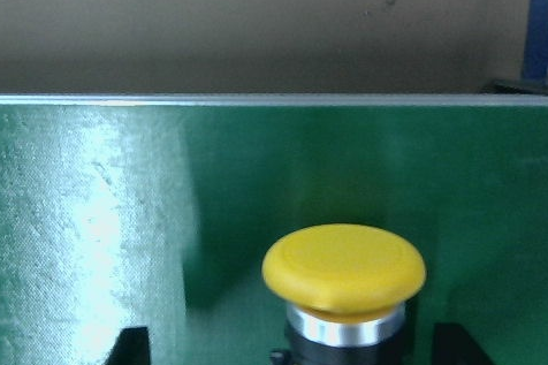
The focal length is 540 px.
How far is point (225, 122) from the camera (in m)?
0.151
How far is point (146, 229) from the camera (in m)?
0.161
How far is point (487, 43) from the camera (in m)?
0.204
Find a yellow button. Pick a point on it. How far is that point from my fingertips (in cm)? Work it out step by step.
Where the fingertips would meet: pixel (289, 343), depth ≈ 16.0 cm
Yellow button: pixel (333, 268), depth ≈ 13.2 cm
Forward = object depth - fingertip depth = 13.2 - 16.0 = -2.8 cm
Right of the fingertips ≈ 0.9 cm
Down from the fingertips ≈ -2.9 cm
Straight-line distance = √(forward² + right² + down²) = √((-2.8)² + 0.9² + (-2.9)²) = 4.1 cm
